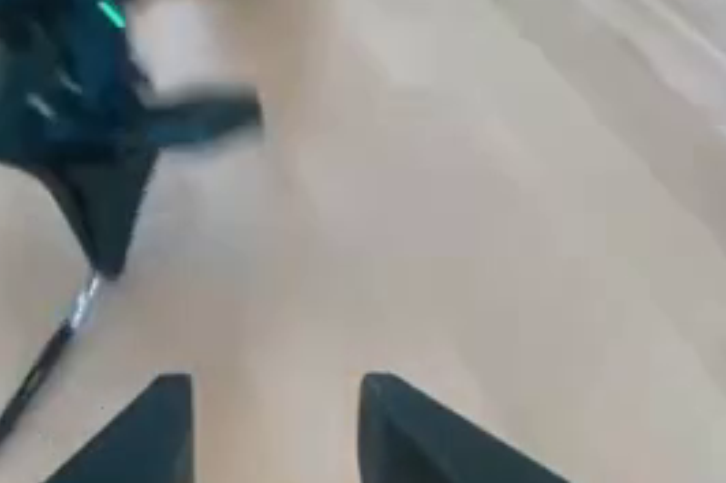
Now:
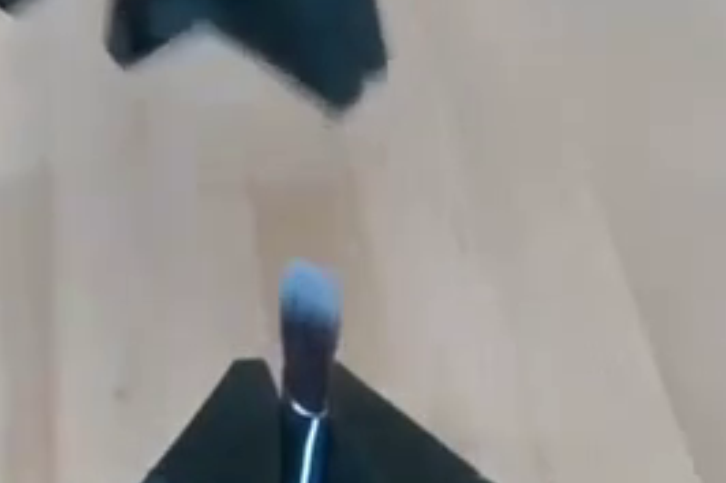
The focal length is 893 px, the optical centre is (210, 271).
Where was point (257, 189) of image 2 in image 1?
[152, 362]
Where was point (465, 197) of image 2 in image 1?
[339, 352]
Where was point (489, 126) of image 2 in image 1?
[353, 293]
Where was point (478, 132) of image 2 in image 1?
[345, 298]
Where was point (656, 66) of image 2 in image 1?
[485, 237]
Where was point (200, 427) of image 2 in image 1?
on the gripper
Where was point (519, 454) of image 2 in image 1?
out of view
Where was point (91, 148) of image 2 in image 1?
out of view
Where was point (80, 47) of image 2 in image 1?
out of view
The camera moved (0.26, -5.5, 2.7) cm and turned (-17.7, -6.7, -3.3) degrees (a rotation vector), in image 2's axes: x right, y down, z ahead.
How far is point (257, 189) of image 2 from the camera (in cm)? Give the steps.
Match in image 1: (152, 362)
Lens distortion: small
With the camera's turn undone = (152, 362) rotated by (17.7, 6.7, 3.3) degrees = (260, 82)
Parallax in y = 82 - 189 = -107 px
Pixels from centre = 82 - 271 = -189 px
Depth = (focal length * move down - pixels from centre * move ahead) / parallax = (893 * (-5.5) - (-189) * 2.7) / (-107) = (-4911.5 - (-510.3)) / (-107) = -4401.2 / (-107) = 41.1 cm
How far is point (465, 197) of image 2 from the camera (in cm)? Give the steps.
Match in image 1: (339, 352)
Lens distortion: small
With the camera's turn undone = (339, 352) rotated by (17.7, 6.7, 3.3) degrees = (455, 82)
Parallax in y = 82 - 197 = -115 px
Pixels from centre = 82 - 271 = -189 px
Depth = (focal length * move down - pixels from centre * move ahead) / parallax = (893 * (-5.5) - (-189) * 2.7) / (-115) = (-4911.5 - (-510.3)) / (-115) = -4401.2 / (-115) = 38.3 cm
